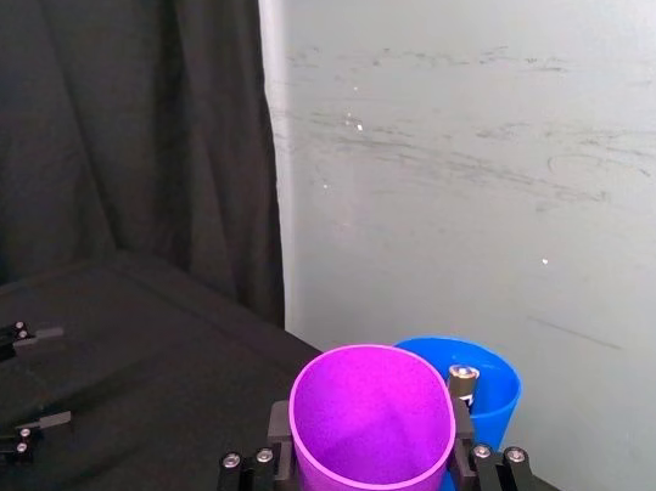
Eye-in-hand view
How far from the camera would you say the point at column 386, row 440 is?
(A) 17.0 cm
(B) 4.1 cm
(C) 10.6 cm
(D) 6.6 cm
A
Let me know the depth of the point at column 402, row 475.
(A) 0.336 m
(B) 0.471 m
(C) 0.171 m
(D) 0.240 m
C
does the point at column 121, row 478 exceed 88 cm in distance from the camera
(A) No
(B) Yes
A
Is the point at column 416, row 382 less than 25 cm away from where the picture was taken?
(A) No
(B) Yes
B
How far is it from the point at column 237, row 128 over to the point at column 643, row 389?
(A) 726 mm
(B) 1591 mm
A
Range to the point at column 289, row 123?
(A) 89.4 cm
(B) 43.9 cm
A
